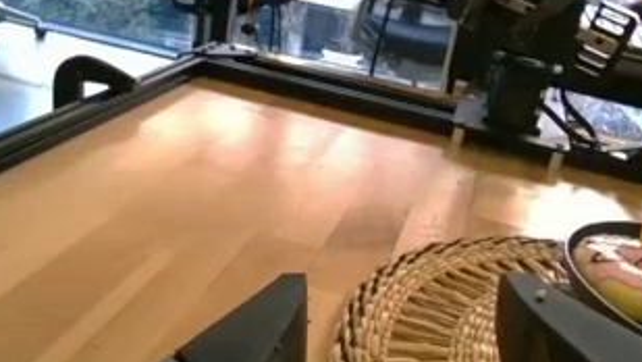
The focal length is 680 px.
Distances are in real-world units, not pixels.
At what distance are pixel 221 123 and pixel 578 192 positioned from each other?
1.180 ft

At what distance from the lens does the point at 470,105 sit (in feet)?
2.54

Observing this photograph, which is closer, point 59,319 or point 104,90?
point 59,319

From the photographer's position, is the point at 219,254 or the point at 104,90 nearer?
the point at 219,254

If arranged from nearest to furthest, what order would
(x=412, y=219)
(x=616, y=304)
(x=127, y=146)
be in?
1. (x=616, y=304)
2. (x=412, y=219)
3. (x=127, y=146)

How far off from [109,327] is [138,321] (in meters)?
0.01

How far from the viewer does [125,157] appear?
56.3 cm

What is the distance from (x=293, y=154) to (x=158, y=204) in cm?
16.4

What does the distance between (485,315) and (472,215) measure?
159mm

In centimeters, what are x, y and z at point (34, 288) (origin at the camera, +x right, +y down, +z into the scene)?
(-16.1, 6.0, 38.3)

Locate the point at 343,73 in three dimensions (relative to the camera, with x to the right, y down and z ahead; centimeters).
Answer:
(2.9, -13.3, 84.2)

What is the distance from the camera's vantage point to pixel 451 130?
747 mm

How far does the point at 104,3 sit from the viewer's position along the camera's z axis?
355.2cm

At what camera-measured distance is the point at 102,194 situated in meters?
0.50

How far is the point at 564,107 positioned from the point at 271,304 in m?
0.72

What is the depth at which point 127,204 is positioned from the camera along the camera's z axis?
491mm

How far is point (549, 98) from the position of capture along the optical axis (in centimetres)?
78.5

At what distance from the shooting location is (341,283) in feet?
1.43

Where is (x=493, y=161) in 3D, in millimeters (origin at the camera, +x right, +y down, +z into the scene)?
(181, -21, 699)

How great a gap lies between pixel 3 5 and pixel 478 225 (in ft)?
11.98

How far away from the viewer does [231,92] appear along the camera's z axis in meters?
0.77

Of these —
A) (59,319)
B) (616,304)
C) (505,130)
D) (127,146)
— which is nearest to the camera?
(59,319)

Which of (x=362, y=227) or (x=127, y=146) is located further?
(x=127, y=146)
